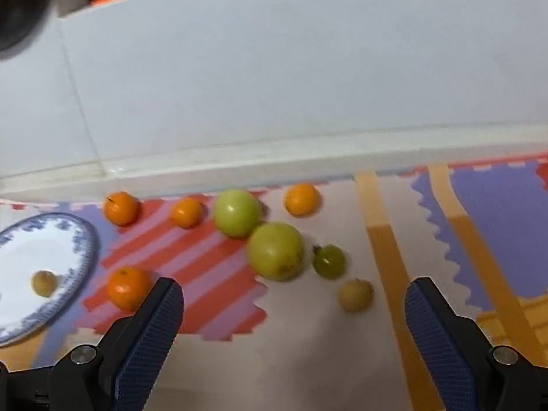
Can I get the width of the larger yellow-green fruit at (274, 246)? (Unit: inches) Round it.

2 inches.

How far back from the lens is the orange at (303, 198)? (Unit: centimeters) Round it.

37 centimeters.

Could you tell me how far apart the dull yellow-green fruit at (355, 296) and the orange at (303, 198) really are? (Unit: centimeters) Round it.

13 centimeters.

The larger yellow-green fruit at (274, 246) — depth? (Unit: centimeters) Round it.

29 centimeters.

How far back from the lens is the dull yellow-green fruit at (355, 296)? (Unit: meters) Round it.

0.26 meters.

